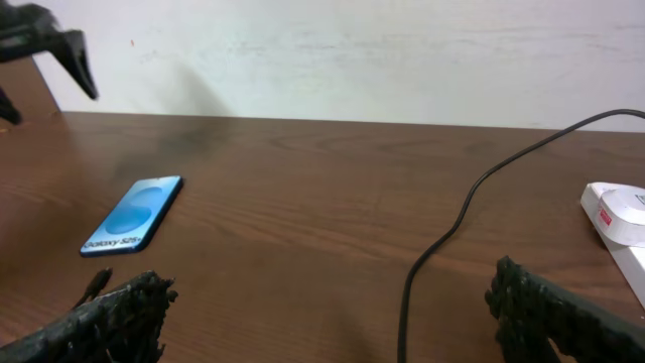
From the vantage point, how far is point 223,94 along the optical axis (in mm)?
698

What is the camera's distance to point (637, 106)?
1.569 feet

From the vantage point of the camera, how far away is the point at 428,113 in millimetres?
581

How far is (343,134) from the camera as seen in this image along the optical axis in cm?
58.7

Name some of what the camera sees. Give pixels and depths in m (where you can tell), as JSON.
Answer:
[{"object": "cable", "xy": [406, 303]}, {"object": "white wall", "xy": [353, 50], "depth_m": 0.565}]

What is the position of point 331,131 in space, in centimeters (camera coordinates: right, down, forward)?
(2.1, -8.9, 60.6)

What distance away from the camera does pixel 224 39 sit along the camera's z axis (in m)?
0.631

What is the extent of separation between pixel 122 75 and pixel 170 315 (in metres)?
0.679

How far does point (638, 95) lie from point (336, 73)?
0.456 metres

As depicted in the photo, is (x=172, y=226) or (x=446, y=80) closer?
(x=172, y=226)

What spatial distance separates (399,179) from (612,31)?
35.4cm

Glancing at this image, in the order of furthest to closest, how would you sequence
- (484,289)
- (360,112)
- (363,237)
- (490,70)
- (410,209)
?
(360,112)
(490,70)
(410,209)
(363,237)
(484,289)

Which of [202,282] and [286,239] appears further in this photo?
[286,239]

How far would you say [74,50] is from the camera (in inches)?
13.77

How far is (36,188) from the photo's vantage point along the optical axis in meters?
0.529

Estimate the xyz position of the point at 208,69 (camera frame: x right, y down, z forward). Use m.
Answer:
(-0.231, -0.230, 0.677)

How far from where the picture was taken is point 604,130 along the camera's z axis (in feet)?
1.665

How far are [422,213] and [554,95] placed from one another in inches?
12.69
